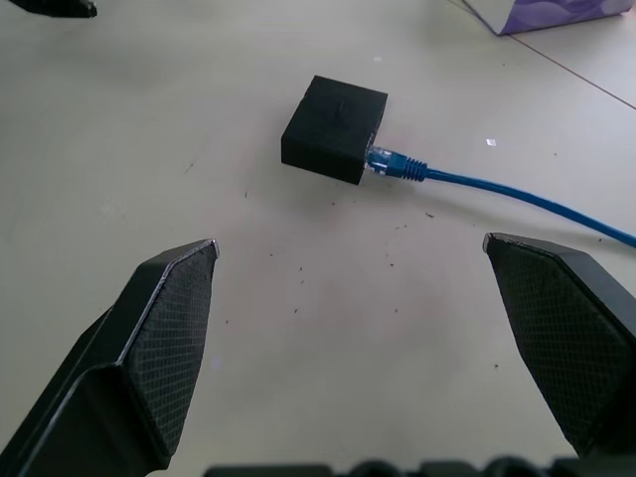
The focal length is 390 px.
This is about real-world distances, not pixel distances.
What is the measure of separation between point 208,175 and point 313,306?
0.283ft

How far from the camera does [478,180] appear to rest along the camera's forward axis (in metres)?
0.190

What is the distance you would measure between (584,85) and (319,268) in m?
0.225

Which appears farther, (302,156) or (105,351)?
(302,156)

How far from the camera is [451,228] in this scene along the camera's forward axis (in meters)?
0.181

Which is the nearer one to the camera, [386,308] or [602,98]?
[386,308]

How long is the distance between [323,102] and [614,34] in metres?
0.249

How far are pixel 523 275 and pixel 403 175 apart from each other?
0.363ft

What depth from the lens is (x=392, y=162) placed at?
0.187 m

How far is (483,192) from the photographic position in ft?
0.633

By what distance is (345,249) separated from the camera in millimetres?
173

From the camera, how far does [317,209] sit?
0.185 metres

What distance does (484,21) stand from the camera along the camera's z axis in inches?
11.40

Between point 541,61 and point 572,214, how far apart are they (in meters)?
0.141

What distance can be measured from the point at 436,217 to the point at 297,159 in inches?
2.87

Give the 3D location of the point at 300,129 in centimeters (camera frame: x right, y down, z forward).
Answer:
(-0.6, -5.3, 19.2)

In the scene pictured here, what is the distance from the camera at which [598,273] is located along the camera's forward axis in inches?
2.77

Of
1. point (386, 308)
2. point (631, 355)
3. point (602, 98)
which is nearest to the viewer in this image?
point (631, 355)

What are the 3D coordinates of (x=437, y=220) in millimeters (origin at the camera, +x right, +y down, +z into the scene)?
(58, -8, 183)

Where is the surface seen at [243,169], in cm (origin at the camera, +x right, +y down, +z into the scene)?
(-3.4, -3.4, 19.6)

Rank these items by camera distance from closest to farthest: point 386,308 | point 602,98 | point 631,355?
point 631,355
point 386,308
point 602,98

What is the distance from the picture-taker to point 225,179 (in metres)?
0.192

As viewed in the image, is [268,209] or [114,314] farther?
[268,209]
